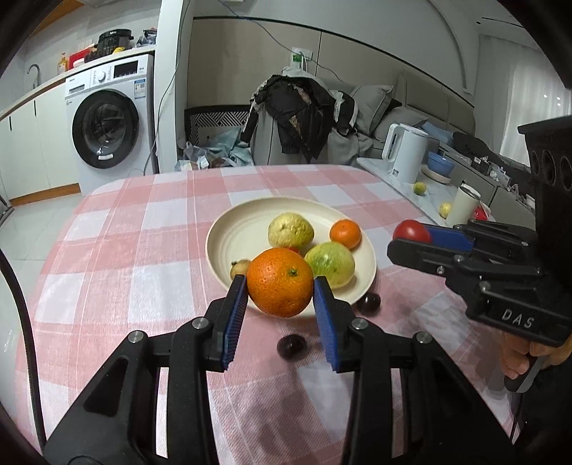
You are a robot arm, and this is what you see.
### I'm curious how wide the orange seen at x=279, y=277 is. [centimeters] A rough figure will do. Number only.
4

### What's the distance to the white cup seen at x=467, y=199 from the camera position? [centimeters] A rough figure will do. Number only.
46

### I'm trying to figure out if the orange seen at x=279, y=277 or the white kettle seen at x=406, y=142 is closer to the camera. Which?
orange

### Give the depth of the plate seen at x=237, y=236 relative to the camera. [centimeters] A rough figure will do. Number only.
28

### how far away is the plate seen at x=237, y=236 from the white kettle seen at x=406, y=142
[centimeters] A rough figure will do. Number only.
78

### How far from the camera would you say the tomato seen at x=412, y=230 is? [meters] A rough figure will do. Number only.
0.14

